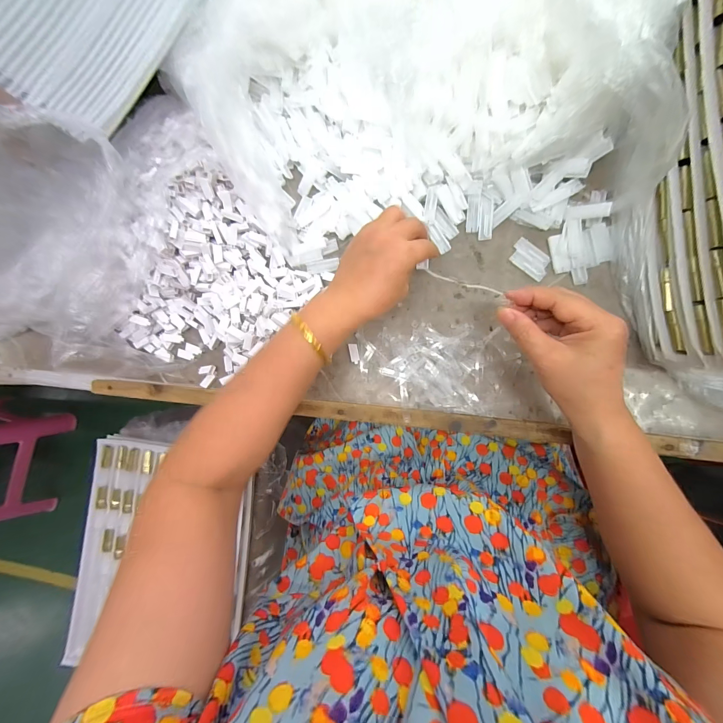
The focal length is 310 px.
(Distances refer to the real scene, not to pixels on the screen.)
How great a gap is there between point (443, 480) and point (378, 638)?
19.4 centimetres

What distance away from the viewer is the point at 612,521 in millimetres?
274

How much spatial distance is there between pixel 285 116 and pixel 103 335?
34.0 centimetres

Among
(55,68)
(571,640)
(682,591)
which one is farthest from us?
(55,68)

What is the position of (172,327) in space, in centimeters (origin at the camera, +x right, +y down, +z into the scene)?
(-24.5, -4.4, 40.6)

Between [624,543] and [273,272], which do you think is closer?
[624,543]

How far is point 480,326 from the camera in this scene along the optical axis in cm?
35.6

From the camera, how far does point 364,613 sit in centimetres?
19.5

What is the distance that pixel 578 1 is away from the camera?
9.48 inches

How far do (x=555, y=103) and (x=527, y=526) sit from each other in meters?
0.422

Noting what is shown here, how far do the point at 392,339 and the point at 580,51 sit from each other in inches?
11.71

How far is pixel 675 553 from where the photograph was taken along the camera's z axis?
0.244 metres

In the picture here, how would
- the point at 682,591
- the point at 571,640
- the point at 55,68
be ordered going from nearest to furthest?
the point at 571,640, the point at 682,591, the point at 55,68

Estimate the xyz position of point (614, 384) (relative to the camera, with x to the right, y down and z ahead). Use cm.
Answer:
(19.1, 1.7, 23.6)

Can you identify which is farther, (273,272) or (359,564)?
(273,272)

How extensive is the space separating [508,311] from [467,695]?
0.248 m

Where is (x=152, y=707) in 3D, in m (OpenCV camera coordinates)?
(-0.102, 0.169, 0.153)

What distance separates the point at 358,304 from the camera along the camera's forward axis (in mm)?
278

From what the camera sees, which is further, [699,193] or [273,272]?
[273,272]

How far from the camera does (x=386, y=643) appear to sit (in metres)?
0.184

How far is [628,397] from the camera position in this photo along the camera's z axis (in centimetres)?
32.7

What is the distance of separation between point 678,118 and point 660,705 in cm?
37.8

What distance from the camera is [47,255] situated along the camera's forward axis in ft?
1.082
